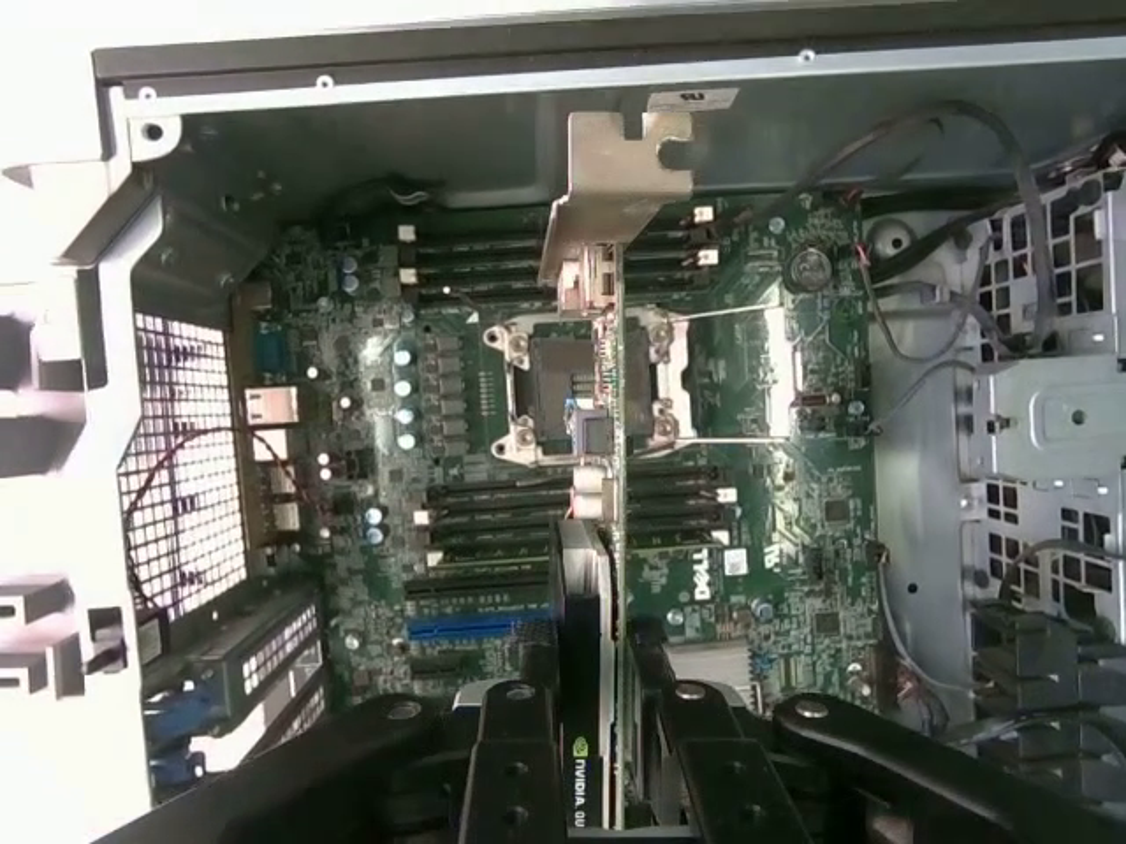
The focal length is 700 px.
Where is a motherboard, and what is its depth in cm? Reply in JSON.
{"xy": [431, 373], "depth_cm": 34.6}
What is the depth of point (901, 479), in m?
0.367
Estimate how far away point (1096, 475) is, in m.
0.276
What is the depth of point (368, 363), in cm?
34.5
